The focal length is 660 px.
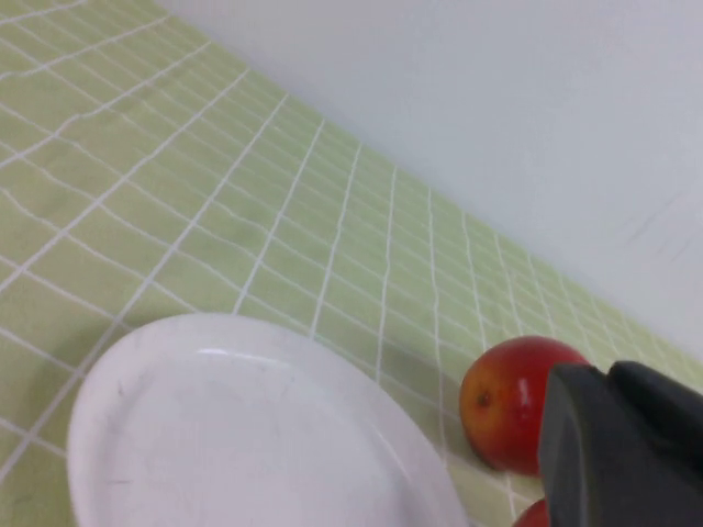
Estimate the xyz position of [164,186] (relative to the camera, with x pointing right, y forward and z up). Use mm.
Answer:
(-120, 437, 61)

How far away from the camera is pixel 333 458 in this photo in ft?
1.069

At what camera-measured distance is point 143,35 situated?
0.628 metres

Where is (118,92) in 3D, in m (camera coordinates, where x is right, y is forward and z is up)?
(-0.172, 0.505, 0.140)

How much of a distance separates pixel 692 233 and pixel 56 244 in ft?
2.249

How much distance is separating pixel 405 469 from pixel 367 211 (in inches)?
12.14

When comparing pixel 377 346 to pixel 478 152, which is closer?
pixel 377 346

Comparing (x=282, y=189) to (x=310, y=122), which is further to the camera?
(x=310, y=122)

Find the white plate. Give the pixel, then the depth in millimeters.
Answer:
(243,429), 305 millimeters

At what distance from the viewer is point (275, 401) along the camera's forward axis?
0.333 meters

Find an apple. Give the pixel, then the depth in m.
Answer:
(505, 401), 0.371 m

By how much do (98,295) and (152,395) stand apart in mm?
65

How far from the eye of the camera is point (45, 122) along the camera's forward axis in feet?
1.361

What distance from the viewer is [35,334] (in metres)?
0.284

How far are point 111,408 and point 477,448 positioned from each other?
21.6 cm

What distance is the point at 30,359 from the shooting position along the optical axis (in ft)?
0.895

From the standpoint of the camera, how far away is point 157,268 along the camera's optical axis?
0.366m

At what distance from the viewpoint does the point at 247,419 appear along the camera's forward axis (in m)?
0.312

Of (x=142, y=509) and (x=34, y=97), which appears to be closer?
(x=142, y=509)
